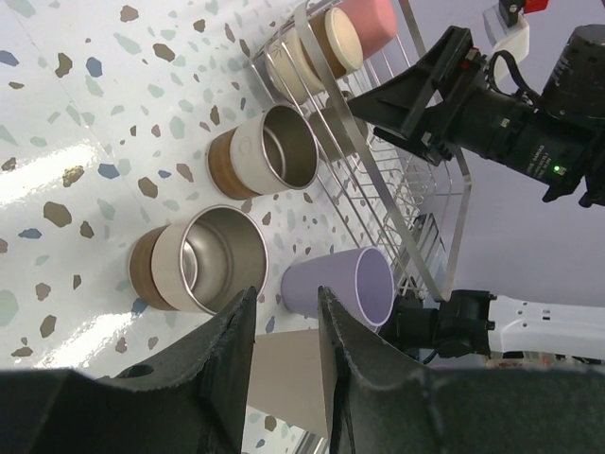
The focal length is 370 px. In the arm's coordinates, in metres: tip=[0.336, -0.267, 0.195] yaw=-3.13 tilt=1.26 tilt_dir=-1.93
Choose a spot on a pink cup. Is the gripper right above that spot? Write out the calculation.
Pink cup: pixel (372, 18)
Spot straight below the gripper: (103, 304)
Gap right in the picture ≈ 0.186 m
Gap up in the picture ≈ 0.309 m
Picture right, in the arm's axes = (cos(yaw), sin(yaw)) = (cos(-3.13), sin(-3.13)) = (-1.000, -0.012)
Picture up, in the arm's axes = (-sin(yaw), cos(yaw)) = (0.012, -1.000)
Move = gap right × picture right + gap up × picture up = 0.186 × (-1.000, -0.012) + 0.309 × (0.012, -1.000) = (-0.182, -0.311) m
Target = tip + move = (0.336, -0.267) + (-0.182, -0.311) = (0.154, -0.578) m
Length of the move = √((-0.182)² + (-0.311)²) = 0.360 m
Lined up (within 0.02 m)? 0.360 ≥ 0.02, so no
